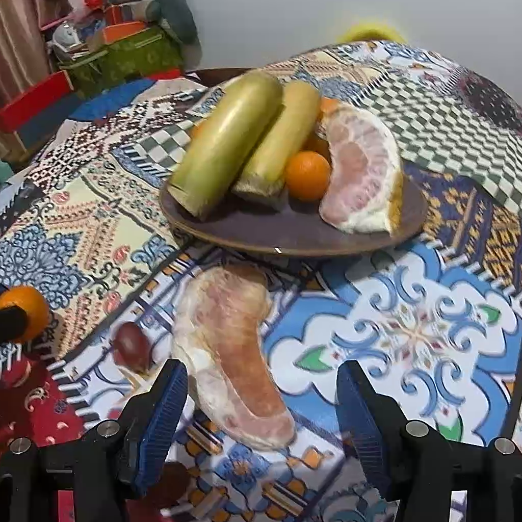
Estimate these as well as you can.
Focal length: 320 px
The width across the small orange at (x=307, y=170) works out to 29mm.
